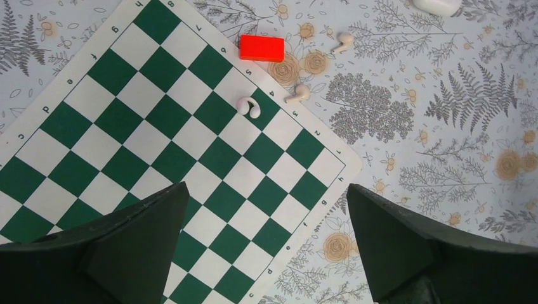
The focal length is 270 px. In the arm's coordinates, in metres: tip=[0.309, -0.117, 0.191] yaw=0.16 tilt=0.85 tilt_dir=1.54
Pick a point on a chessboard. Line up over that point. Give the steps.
Chessboard: at (133, 126)
Where the gripper would land: (237, 164)
Error right in the picture ≈ -0.115 m
Error up in the picture ≈ 0.043 m
Picture right, in the arm's axes = (cos(yaw), sin(yaw)) = (cos(0.16), sin(0.16)) = (0.987, 0.159)
Picture up, in the arm's axes = (-sin(yaw), cos(yaw)) = (-0.159, 0.987)
Move = error right × picture right + error up × picture up = -0.115 × (0.987, 0.159) + 0.043 × (-0.159, 0.987) = (-0.120, 0.024) m
New position = tip + move = (0.309, -0.117) + (-0.120, 0.024) = (0.189, -0.093) m
Distance to move = √((-0.120)² + 0.024²) = 0.122 m
Lined up before the move (within 0.02 m)? 0.122 ≥ 0.02, so no
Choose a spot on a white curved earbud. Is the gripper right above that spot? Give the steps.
White curved earbud: at (346, 38)
Where the gripper would land: (237, 164)
Error right in the picture ≈ 0.131 m
Error up in the picture ≈ 0.153 m
Picture right, in the arm's axes = (cos(yaw), sin(yaw)) = (cos(0.16), sin(0.16)) = (0.987, 0.159)
Picture up, in the arm's axes = (-sin(yaw), cos(yaw)) = (-0.159, 0.987)
Move = error right × picture right + error up × picture up = 0.131 × (0.987, 0.159) + 0.153 × (-0.159, 0.987) = (0.105, 0.172) m
New position = tip + move = (0.309, -0.117) + (0.105, 0.172) = (0.414, 0.055) m
Distance to move = √(0.105² + 0.172²) = 0.202 m
Lined up (within 0.02 m)? 0.202 ≥ 0.02, so no
